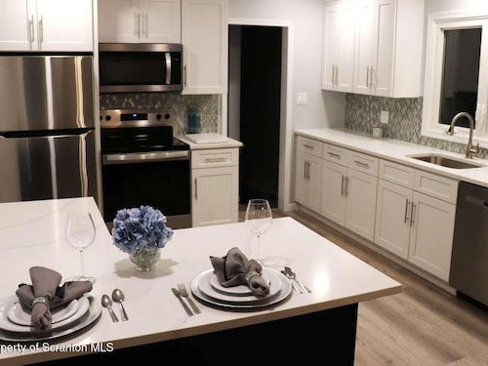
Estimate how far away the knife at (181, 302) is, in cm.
150.5
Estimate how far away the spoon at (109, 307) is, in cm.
146.3
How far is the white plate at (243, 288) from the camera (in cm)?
153.6
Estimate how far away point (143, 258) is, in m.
1.69
